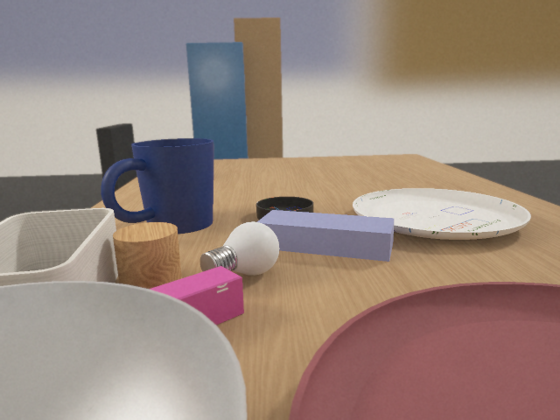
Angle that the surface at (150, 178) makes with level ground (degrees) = 86
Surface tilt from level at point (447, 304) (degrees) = 38
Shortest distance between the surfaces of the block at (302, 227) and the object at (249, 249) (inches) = 1
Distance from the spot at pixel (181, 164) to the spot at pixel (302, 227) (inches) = 5
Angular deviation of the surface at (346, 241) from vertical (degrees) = 0
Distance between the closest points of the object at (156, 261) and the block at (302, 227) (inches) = 3
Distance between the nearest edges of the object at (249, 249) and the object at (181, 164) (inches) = 4
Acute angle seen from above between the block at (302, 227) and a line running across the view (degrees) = 18
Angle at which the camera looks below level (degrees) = 16
